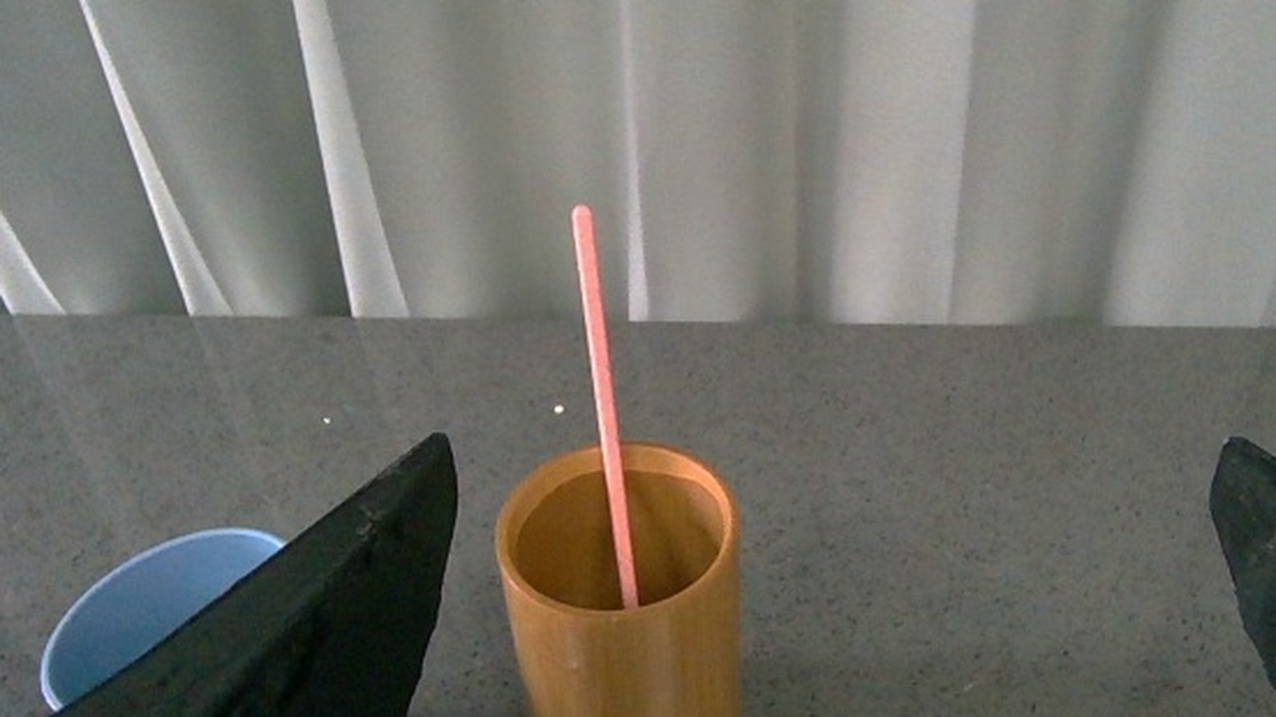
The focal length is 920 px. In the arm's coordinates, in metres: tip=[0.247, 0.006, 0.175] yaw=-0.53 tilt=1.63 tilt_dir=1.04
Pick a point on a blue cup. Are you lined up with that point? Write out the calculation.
Blue cup: at (172, 579)
Where the gripper would land, going straight down: below the picture
Offset right in the picture ≈ -0.223 m
Offset up in the picture ≈ 0.166 m
Picture right, in the arm's axes = (cos(yaw), sin(yaw)) = (cos(-0.53), sin(-0.53)) = (0.863, -0.506)
Picture up, in the arm's axes = (-sin(yaw), cos(yaw)) = (0.506, 0.863)
Move = offset right · picture right + offset up · picture up = -0.223 · (0.863, -0.506) + 0.166 · (0.506, 0.863) = (-0.108, 0.256) m
Target = tip + move = (0.247, 0.006) + (-0.108, 0.256) = (0.139, 0.262) m
Distance to move = √((-0.108)² + 0.256²) = 0.278 m
Lined up (within 0.02 m)? 0.278 ≥ 0.02, so no
